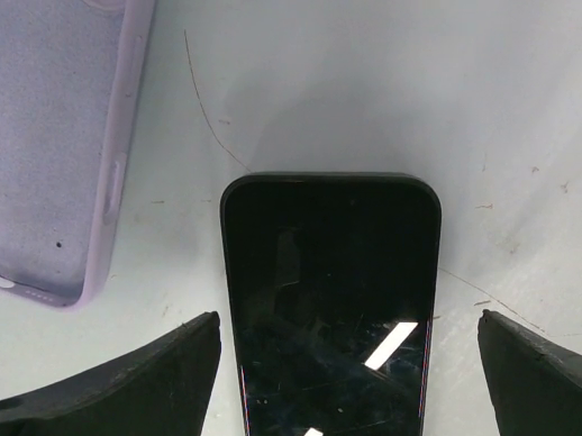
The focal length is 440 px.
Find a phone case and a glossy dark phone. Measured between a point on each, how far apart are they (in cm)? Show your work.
Phone case: pixel (66, 58), depth ≈ 14.1 cm
Glossy dark phone: pixel (332, 255), depth ≈ 14.6 cm
Offset in the image plane ≈ 10.6 cm
Depth offset = 14.6 - 14.1 = 0.5 cm
Straight-line distance = sqrt(offset in the image plane^2 + depth offset^2) = sqrt(10.6^2 + 0.5^2) = 10.6 cm
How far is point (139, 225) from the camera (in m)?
0.16
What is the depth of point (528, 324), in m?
0.17
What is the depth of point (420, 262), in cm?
14.6
